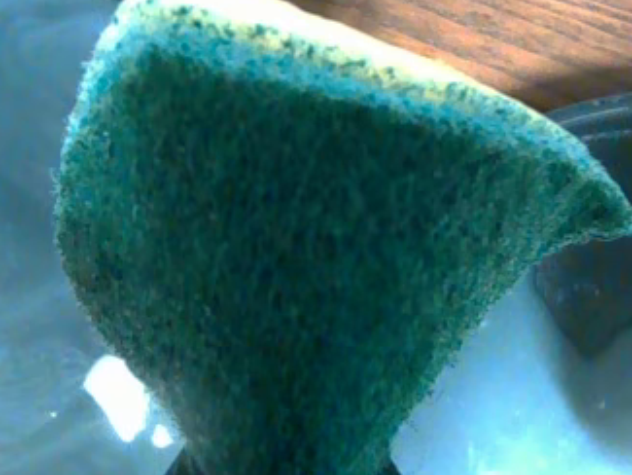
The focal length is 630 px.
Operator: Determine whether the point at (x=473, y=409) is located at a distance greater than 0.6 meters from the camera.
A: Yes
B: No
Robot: B
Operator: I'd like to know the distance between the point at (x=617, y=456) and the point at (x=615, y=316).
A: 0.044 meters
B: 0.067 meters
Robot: B
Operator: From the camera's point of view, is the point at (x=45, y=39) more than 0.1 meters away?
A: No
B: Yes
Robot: B
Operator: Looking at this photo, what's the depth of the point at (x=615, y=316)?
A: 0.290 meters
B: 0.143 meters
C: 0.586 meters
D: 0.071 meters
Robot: A
